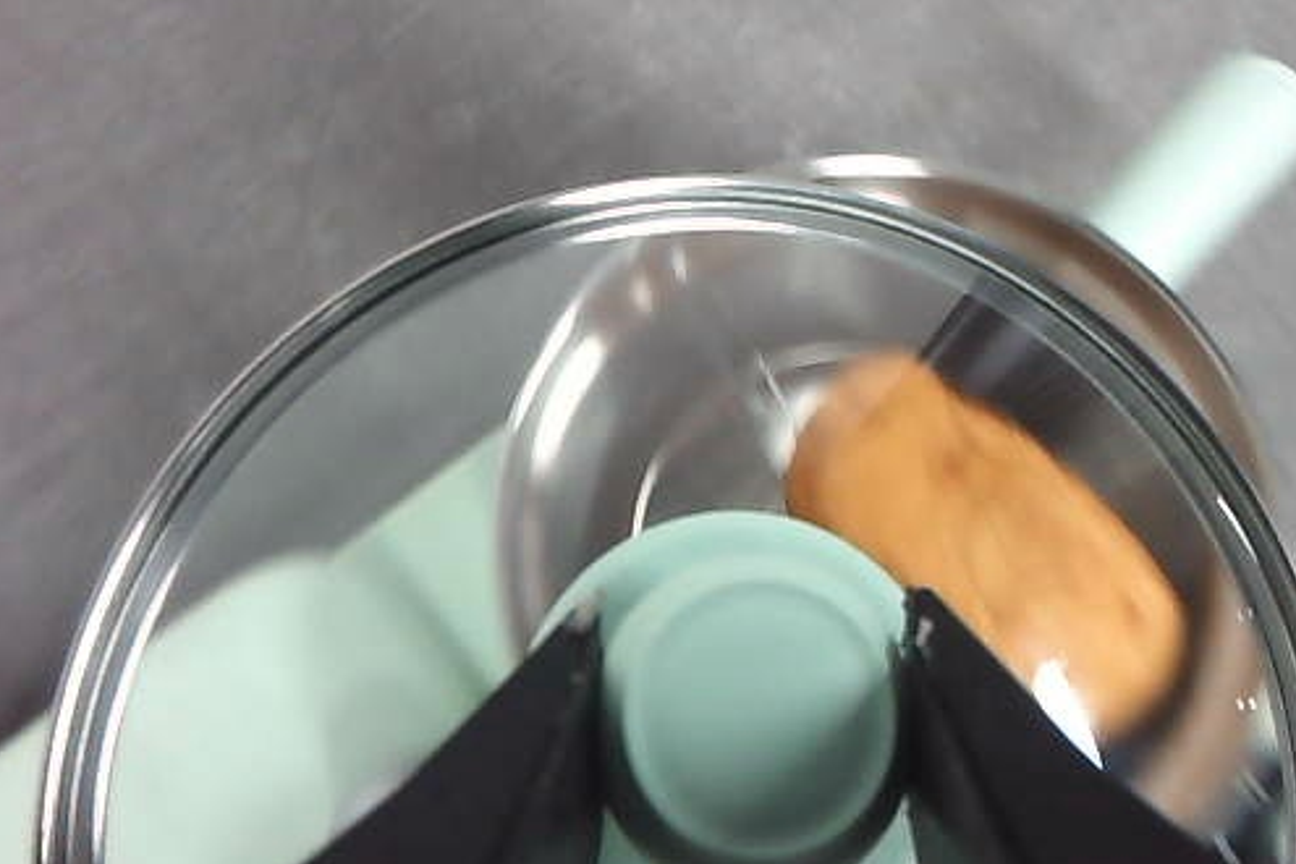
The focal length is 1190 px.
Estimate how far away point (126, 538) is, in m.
0.15
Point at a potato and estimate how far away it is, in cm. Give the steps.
Position in the image: (990, 543)
Opposite edges: (814, 398), (1176, 679)
Size in the image = sqrt((1176 - 814)**2 + (679 - 398)**2) = 458 px
True size ~ 6.5 cm
Distance from the camera = focal length * true size / size in the image = 1190 * 6.5 / 458 = 16.9 cm
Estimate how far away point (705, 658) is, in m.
0.11
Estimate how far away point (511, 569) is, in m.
0.20
